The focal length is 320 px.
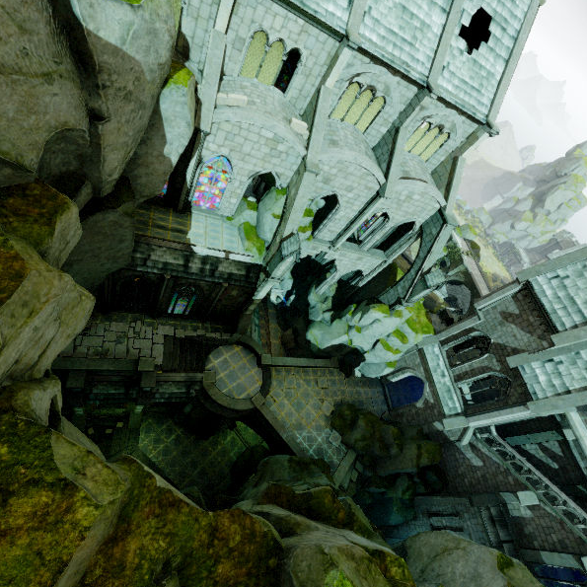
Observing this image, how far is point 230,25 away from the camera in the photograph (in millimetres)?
14804

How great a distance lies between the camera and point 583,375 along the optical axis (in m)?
19.8

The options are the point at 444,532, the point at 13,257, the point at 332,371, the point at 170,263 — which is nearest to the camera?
the point at 13,257

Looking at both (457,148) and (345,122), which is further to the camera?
(457,148)

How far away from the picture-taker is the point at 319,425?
2704cm

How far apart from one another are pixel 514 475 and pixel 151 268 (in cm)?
2801

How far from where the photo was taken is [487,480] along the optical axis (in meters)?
23.8

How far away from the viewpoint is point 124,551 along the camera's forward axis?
6540 mm

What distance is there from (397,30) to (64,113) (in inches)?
676

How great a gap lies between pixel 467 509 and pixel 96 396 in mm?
27778

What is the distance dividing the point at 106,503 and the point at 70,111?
30.1ft

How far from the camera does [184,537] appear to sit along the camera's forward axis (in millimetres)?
7127

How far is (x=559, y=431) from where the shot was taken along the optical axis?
2207cm

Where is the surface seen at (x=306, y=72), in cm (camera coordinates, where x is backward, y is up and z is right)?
(-1699, 1214, 71)

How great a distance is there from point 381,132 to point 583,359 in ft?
64.4

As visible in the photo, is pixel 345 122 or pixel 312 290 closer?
pixel 345 122

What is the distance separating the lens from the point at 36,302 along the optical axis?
7.35 metres

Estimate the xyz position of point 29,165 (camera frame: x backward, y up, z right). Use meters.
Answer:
(-7.83, 3.19, -6.54)

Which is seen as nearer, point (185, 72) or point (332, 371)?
point (185, 72)

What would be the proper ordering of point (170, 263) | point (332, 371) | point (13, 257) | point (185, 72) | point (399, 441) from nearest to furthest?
point (13, 257) → point (185, 72) → point (170, 263) → point (399, 441) → point (332, 371)

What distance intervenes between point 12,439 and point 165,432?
25.2 m

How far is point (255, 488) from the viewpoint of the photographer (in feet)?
46.9

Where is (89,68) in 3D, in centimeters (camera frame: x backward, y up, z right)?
(-760, 547, -495)
